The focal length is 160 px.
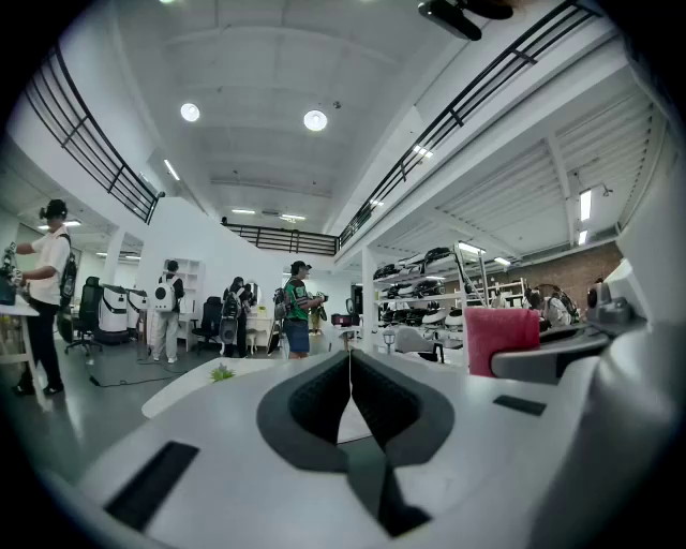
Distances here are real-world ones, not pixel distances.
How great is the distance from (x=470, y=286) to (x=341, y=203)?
195.18 inches

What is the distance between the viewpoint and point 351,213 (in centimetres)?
570.4

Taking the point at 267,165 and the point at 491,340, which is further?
the point at 267,165

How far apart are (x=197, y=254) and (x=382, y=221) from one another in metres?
3.959

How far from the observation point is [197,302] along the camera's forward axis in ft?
8.927

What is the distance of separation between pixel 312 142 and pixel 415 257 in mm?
4307

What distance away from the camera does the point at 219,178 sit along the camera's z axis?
4354 millimetres

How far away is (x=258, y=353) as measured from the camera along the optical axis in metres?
2.949

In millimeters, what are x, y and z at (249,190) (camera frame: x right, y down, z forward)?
(-3586, -3046, 5049)

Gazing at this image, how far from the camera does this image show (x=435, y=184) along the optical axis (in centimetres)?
173.3

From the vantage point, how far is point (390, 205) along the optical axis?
2.518 metres

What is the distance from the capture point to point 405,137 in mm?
3014

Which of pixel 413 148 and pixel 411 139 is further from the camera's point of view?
pixel 411 139

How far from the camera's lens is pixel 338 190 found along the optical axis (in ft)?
17.977

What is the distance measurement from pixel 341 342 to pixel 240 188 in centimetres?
614.3

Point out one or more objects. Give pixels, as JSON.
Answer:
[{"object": "cloth", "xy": [498, 338]}]

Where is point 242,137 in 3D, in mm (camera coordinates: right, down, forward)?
(-2885, -3761, 3237)

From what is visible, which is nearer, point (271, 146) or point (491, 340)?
point (491, 340)
